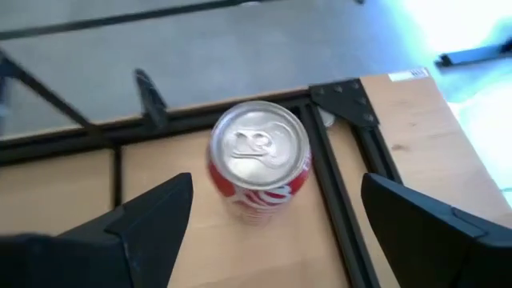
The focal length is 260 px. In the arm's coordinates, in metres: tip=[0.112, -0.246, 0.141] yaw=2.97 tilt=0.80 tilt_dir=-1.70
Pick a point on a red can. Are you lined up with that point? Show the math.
Red can: at (258, 149)
Spot straight below the gripper: (276, 212)
Gap right in the image ≈ -0.009 m
Gap up in the image ≈ 0.030 m
Image right, in the arm's axes = (cos(yaw), sin(yaw)) = (cos(2.97), sin(2.97)) = (-0.985, 0.171)
Image up, in the arm's axes = (-sin(yaw), cos(yaw)) = (-0.171, -0.985)
Move = gap right * image right + gap up * image up = -0.009 * (-0.985, 0.171) + 0.030 * (-0.171, -0.985) = (0.004, -0.031) m
New position = tip + move = (0.112, -0.246) + (0.004, -0.031) = (0.116, -0.277) m
Distance to move = sqrt(0.004^2 + (-0.031)^2) = 0.031 m
Lined up (within 0.02 m)? 0.031 >= 0.02, so no
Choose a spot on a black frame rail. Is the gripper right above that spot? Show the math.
Black frame rail: at (340, 97)
Spot straight below the gripper: (276, 212)
Gap right in the image ≈ 0.074 m
Gap up in the image ≈ 0.133 m
Image right, in the arm's axes = (cos(yaw), sin(yaw)) = (cos(2.97), sin(2.97)) = (-0.985, 0.171)
Image up, in the arm's axes = (-sin(yaw), cos(yaw)) = (-0.171, -0.985)
Move = gap right * image right + gap up * image up = 0.074 * (-0.985, 0.171) + 0.133 * (-0.171, -0.985) = (-0.096, -0.118) m
New position = tip + move = (0.112, -0.246) + (-0.096, -0.118) = (0.016, -0.364) m
Distance to move = sqrt((-0.096)^2 + (-0.118)^2) = 0.152 m
Lined up (within 0.02 m)? 0.152 >= 0.02, so no
